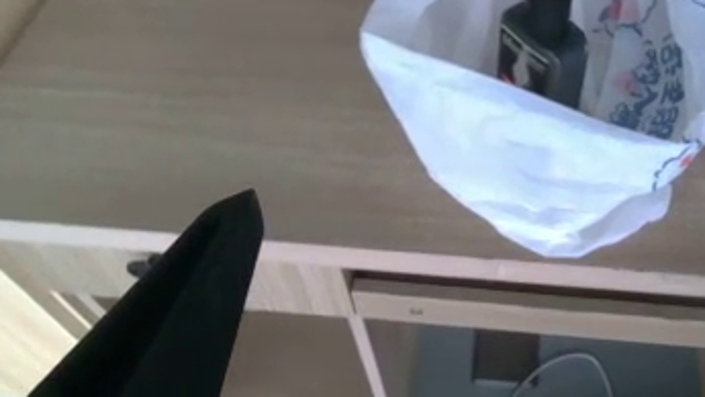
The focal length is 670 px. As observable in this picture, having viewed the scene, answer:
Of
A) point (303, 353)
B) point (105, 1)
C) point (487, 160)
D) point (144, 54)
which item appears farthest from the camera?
point (303, 353)

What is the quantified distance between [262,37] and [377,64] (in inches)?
8.54

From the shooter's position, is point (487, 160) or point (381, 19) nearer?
point (487, 160)

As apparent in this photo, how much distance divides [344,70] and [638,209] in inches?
10.99

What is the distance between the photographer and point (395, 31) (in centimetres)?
50.4

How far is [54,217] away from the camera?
534 millimetres

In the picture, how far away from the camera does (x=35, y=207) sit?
542 mm

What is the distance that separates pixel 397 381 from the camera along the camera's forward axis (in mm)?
905

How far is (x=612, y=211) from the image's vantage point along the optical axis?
435mm

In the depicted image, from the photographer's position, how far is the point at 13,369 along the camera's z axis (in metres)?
1.01

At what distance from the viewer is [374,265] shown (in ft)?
1.62

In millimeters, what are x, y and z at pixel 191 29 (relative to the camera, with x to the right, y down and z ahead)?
(-143, -150, 652)

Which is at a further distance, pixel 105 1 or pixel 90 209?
pixel 105 1

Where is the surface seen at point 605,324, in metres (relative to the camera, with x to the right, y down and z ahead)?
(0.213, 0.107, 0.551)

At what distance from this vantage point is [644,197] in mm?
437

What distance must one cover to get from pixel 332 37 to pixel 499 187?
25.9cm

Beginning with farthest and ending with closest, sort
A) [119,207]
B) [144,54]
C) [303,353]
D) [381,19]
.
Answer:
[303,353]
[144,54]
[119,207]
[381,19]

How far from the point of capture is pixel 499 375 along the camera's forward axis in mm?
1133

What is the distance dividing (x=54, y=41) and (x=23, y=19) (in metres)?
0.06

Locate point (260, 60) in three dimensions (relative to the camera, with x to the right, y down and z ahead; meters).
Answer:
(-0.078, -0.118, 0.618)

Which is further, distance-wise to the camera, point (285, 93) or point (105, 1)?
point (105, 1)

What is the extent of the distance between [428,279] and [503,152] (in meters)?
0.18

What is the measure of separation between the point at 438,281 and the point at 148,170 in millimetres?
245
